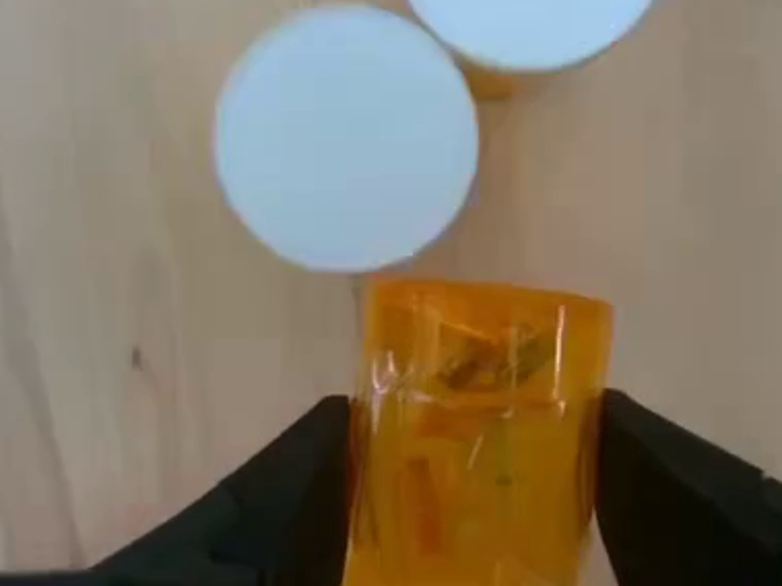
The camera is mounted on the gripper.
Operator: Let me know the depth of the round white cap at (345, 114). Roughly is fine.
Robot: 0.11 meters.
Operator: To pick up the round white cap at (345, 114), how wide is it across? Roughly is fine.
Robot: 0.04 meters.
